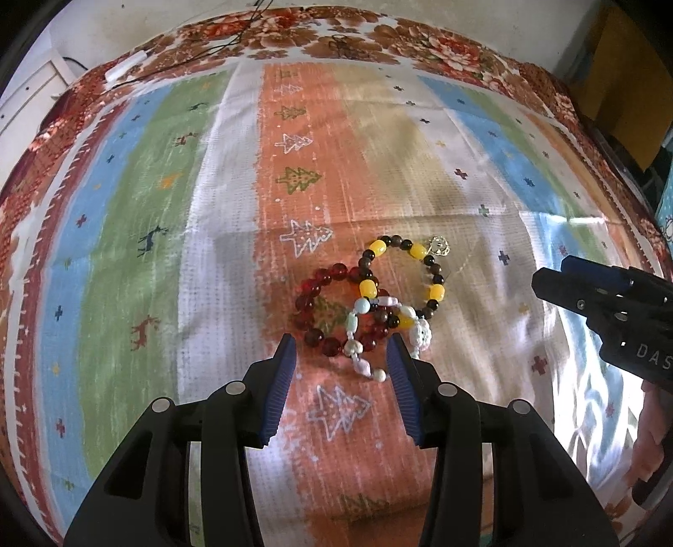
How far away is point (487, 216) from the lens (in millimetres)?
246

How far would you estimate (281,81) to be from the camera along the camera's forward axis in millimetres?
326

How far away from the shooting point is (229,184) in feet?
0.736

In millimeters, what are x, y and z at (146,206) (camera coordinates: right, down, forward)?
(-198, -73, 201)

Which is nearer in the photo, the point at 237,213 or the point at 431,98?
the point at 237,213

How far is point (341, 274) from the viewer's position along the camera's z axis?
196 millimetres

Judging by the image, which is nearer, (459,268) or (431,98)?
(459,268)

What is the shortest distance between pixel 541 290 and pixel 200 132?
1.243ft

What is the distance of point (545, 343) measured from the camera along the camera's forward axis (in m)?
0.192

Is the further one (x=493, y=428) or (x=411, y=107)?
(x=411, y=107)

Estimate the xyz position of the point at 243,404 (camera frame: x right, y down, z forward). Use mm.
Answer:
(-30, 39, 70)

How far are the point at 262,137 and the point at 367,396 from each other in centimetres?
28.4

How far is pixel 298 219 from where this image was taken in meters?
0.217

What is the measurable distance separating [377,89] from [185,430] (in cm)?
47.6

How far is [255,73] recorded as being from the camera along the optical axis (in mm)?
336

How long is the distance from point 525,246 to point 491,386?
0.535ft

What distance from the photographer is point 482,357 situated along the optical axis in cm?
18.4

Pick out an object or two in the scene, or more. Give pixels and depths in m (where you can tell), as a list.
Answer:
- yellow-and-dark bracelet [424, 270]
- striped cloth [420, 168]: 0.263 m
- white bracelet [357, 349]
- red bracelet [311, 294]
